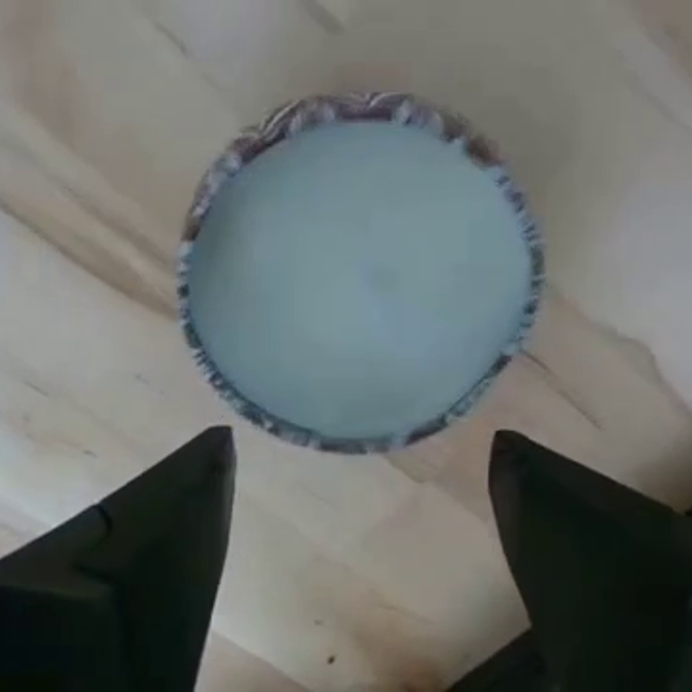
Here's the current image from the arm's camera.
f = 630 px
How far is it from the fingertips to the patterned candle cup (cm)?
3.2 centimetres
